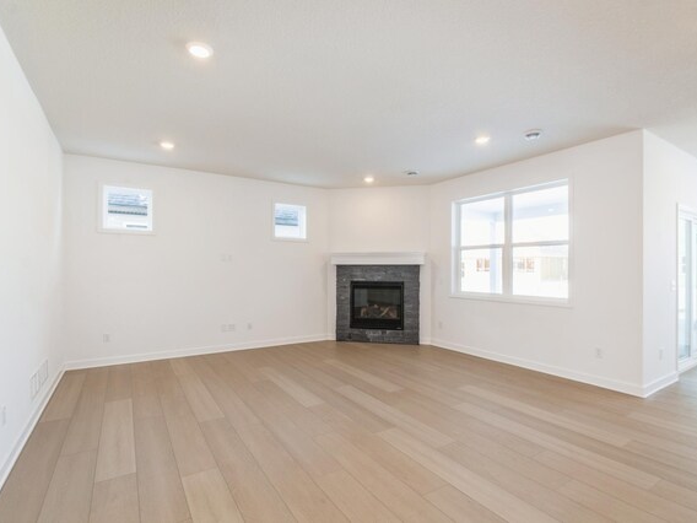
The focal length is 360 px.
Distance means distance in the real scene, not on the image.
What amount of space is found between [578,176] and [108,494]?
5.12 meters

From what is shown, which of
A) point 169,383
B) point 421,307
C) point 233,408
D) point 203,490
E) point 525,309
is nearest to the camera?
point 203,490

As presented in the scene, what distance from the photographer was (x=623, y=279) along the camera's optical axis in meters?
3.82

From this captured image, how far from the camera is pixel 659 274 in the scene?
3.94 meters

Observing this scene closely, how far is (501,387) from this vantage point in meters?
3.92

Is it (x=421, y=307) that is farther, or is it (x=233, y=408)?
(x=421, y=307)

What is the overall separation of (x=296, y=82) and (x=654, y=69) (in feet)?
8.45

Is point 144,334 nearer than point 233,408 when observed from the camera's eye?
No

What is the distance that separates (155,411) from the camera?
10.5ft

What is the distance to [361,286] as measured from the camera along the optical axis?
6.36 m

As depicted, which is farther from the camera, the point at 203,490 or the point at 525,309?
the point at 525,309

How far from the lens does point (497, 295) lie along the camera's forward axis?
5.18m

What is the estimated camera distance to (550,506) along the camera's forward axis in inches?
78.0

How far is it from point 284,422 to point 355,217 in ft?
13.4

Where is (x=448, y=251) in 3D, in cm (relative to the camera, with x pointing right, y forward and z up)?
(160, 583, 17)

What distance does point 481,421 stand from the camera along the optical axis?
305 cm

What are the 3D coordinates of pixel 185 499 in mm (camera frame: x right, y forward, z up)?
(-912, 2014, -1331)

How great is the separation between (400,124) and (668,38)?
6.43 ft

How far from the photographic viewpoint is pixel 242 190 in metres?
5.69

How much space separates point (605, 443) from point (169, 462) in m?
3.08

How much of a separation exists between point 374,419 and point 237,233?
12.1 feet

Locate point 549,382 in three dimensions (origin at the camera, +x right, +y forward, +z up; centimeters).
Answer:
(225, 411, -136)

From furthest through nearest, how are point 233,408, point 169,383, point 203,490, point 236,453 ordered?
point 169,383
point 233,408
point 236,453
point 203,490
